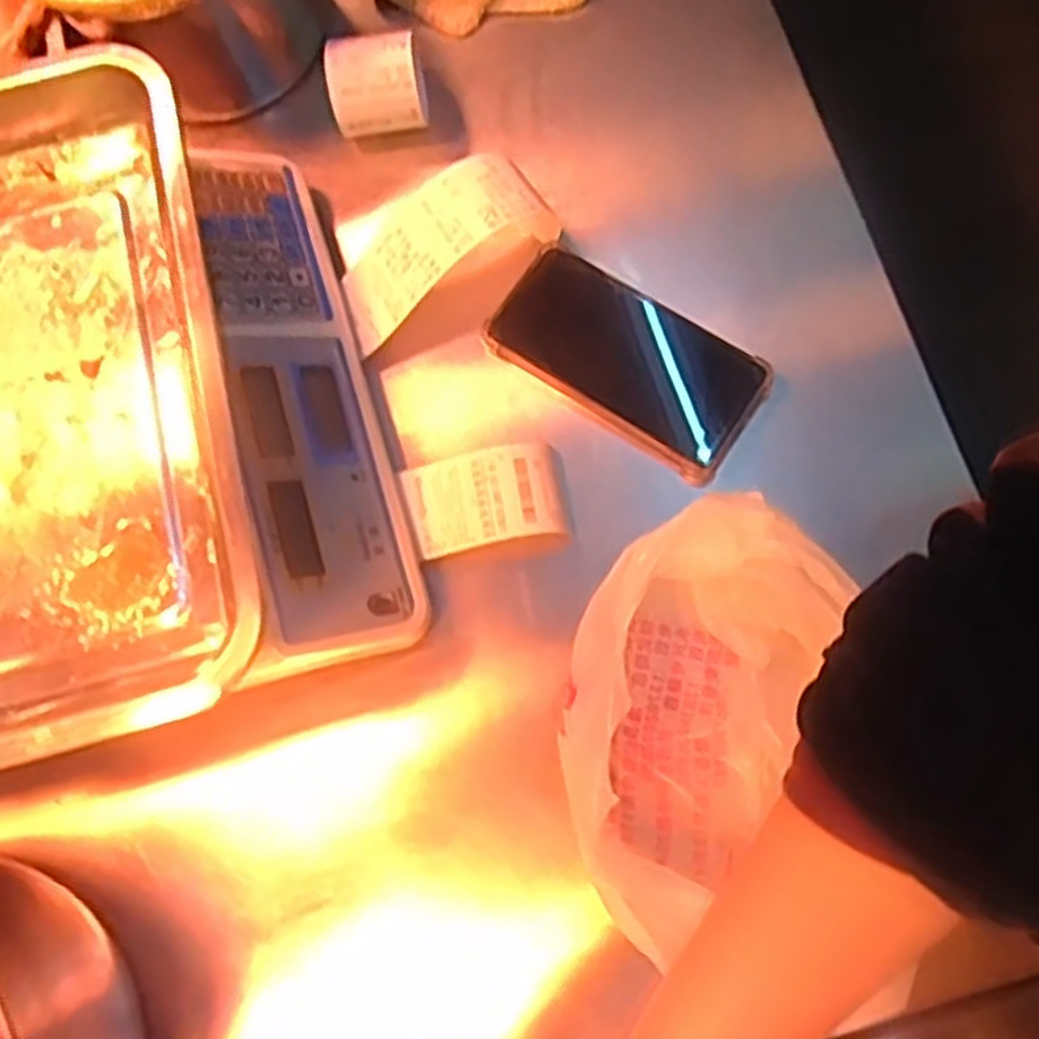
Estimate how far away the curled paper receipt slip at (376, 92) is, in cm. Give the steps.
Edges: (368, 34), (384, 137)
Real size ≈ 6.8 cm
Apparent size = √((384 - 368)² + (137 - 34)²) = 104 px
Focal length ≈ 920 px
Distance = focal length × real size / apparent size = 920 × 6.8 / 104 = 60.2 cm
